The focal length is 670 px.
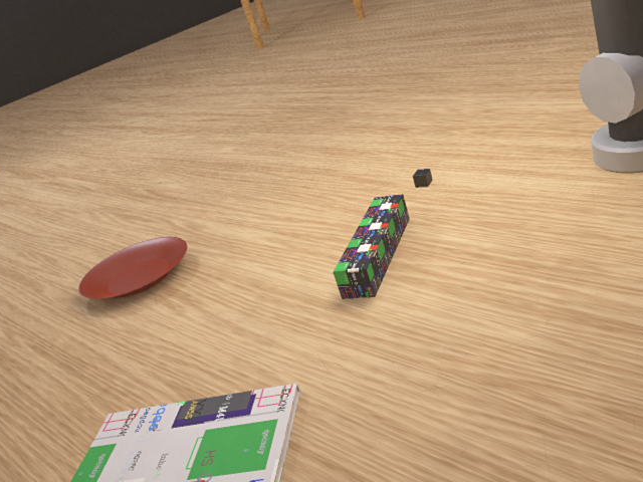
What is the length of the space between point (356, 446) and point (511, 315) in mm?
211

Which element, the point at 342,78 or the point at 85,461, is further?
the point at 342,78

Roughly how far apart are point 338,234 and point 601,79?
39.5cm

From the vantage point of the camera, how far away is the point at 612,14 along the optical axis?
2.556 feet

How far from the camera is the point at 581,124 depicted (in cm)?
102.5

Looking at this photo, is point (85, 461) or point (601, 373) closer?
point (601, 373)

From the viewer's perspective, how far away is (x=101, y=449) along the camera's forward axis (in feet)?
2.169

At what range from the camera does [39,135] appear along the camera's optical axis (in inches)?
87.13

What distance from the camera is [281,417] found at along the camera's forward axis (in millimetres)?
621

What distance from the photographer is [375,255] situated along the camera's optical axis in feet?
2.565

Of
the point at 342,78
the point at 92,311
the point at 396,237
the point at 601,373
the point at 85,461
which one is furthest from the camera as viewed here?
the point at 342,78

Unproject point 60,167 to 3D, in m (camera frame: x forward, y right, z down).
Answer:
(1.752, -0.668, -0.190)

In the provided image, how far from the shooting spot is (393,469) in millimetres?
540

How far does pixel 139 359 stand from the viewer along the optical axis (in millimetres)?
807

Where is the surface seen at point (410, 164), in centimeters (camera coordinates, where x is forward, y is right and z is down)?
(108.6, 14.5, -12.5)

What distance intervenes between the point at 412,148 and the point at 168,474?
71.9 cm

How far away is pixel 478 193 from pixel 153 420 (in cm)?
51.9
